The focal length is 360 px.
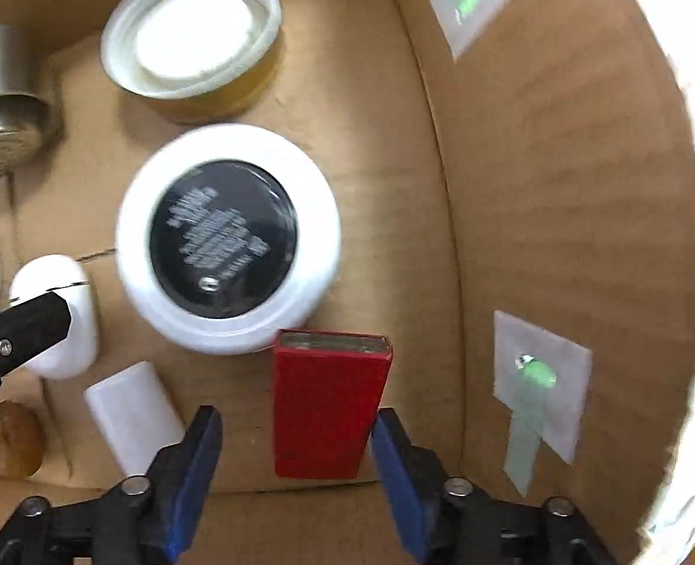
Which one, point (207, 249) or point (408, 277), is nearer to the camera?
point (207, 249)

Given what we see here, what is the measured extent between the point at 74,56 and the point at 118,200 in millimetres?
85

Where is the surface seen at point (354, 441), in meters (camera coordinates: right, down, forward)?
(0.003, 0.049, 0.105)

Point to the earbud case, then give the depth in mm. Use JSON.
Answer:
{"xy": [79, 338], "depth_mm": 112}

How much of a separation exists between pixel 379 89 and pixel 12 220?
0.579 ft

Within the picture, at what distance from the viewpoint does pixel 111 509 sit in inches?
2.07

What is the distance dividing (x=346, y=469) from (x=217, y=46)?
14.7cm

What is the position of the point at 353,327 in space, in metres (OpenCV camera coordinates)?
(0.002, 0.017, 0.132)

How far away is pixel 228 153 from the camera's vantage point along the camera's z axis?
0.096 m

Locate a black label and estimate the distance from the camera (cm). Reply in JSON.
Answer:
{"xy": [227, 239], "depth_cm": 9.7}

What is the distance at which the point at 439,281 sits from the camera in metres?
0.132

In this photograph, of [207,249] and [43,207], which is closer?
[207,249]

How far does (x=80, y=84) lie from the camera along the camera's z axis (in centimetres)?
11.3

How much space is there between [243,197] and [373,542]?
133mm

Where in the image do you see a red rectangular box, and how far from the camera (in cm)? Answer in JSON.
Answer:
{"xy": [328, 404], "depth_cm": 9.8}

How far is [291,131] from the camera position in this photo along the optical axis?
123mm

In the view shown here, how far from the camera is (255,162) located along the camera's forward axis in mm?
96

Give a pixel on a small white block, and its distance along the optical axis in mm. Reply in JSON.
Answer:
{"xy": [133, 417], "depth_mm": 109}

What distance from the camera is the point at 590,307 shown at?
3.11 inches

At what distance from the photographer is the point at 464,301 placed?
13.4cm

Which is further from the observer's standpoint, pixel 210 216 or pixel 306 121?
pixel 306 121
